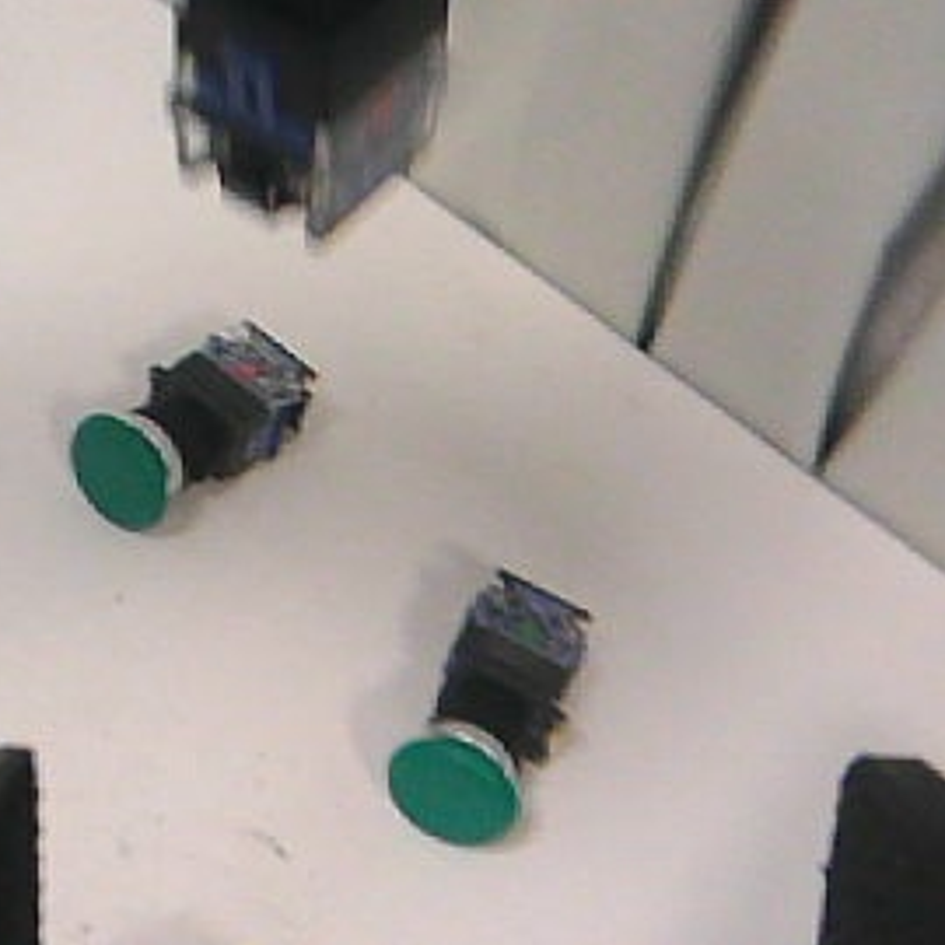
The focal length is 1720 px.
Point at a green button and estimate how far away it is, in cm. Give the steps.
Position in the image: (453, 789)
Edges: (395, 751), (509, 827)
Size in pixels = sqrt((509 - 395)^2 + (827 - 751)^2) = 137 px
Physical size ≈ 3.8 cm
Depth = focal length * physical size / size in pixels = 1720 * 3.8 / 137 = 47.7 cm
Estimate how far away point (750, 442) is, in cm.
62.9
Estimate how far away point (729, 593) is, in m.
0.582
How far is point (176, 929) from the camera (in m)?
0.453
